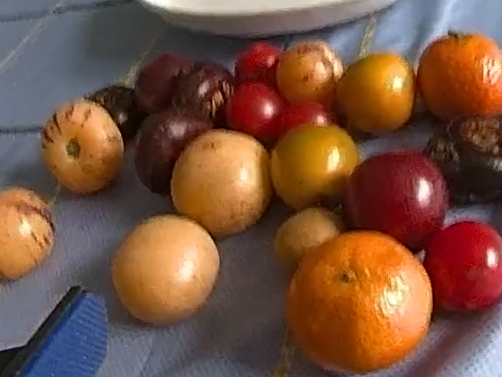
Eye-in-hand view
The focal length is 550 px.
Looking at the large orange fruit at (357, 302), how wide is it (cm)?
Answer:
About 4.7 centimeters.
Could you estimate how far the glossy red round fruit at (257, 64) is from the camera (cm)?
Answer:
About 28.4 centimeters.
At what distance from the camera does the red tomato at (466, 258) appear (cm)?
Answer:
About 17.9 centimeters.
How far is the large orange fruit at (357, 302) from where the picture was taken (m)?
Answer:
About 0.158 meters.
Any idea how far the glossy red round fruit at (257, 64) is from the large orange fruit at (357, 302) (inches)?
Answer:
About 6.3 inches.
